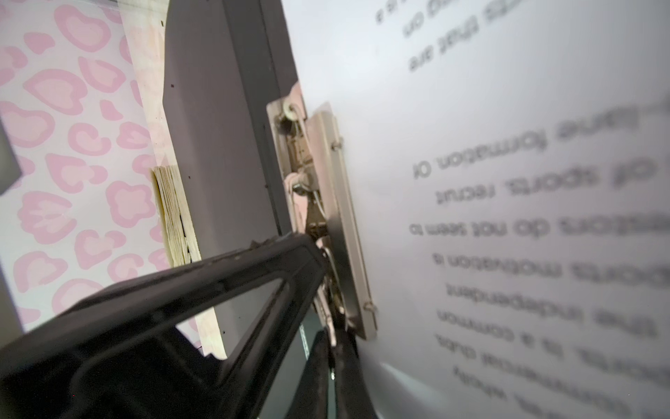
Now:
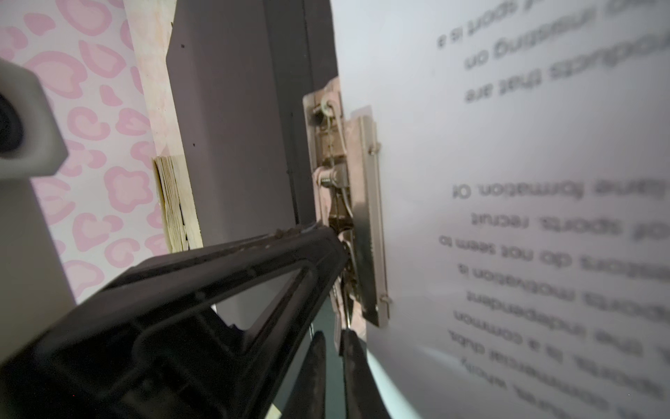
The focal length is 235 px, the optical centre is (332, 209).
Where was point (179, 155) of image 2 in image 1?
[175, 165]
